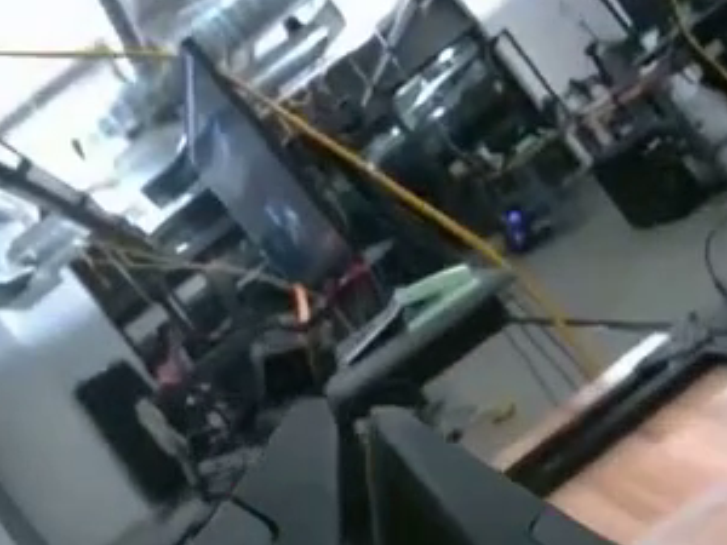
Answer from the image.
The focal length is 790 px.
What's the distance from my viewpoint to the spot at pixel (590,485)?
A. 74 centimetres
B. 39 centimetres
A
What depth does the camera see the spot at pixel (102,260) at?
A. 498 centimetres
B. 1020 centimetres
A
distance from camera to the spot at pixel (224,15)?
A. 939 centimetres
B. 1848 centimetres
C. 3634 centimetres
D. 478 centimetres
D
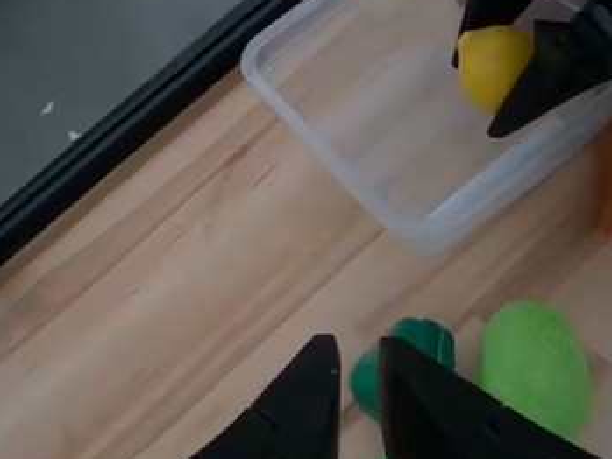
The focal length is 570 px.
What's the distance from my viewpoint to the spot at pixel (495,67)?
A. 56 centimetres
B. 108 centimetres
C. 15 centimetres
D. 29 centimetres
D
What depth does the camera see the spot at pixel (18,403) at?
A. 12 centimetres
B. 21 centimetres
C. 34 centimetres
C
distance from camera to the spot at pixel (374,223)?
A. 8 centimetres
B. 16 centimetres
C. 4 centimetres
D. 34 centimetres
D
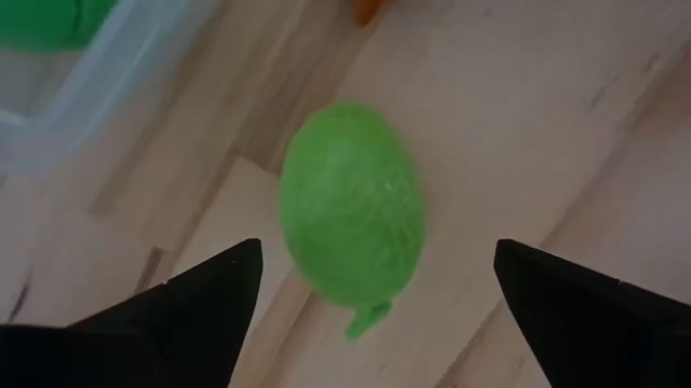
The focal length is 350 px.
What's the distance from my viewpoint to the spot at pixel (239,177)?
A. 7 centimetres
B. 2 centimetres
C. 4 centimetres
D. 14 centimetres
D
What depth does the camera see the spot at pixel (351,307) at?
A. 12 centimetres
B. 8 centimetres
A
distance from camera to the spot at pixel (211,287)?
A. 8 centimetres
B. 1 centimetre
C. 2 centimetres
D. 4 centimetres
A
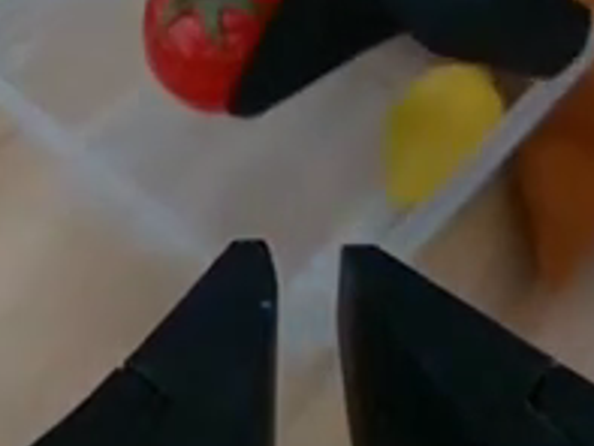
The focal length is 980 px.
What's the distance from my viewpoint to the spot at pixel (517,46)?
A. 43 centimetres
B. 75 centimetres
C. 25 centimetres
C
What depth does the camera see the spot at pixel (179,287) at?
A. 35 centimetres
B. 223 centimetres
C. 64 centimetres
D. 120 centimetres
A
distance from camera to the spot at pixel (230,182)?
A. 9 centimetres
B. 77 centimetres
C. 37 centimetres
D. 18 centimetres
C
